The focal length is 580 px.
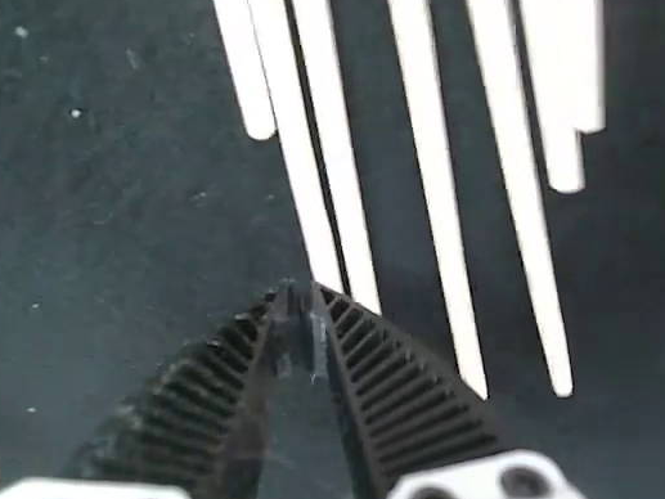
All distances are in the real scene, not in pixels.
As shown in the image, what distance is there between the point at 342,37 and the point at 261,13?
0.63 inches

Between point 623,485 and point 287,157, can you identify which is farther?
point 623,485

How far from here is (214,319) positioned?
0.14 meters

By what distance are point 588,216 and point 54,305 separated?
0.13 meters

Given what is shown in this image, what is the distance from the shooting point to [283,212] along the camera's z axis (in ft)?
0.43

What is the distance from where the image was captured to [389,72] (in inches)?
4.52

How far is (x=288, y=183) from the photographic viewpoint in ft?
0.41

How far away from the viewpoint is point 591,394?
0.507 ft

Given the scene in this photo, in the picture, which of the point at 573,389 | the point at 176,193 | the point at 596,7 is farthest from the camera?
the point at 573,389

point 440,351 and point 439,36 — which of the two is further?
point 440,351

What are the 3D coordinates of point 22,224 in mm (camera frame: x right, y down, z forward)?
(-69, -6, 132)

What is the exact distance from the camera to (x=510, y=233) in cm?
13.2

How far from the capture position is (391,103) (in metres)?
0.12

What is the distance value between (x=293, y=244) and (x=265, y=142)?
25 millimetres

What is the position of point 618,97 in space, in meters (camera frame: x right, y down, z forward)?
(0.057, -0.031, 0.115)

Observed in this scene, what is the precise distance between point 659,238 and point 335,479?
10.8 centimetres

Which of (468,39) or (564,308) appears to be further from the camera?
(564,308)

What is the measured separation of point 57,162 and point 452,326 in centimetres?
9.7

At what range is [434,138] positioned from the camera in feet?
0.40

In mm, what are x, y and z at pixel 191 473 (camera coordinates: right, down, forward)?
(-20, 31, 84)

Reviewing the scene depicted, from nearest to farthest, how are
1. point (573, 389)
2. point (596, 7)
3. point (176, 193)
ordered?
point (596, 7)
point (176, 193)
point (573, 389)

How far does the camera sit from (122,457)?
0.09 m
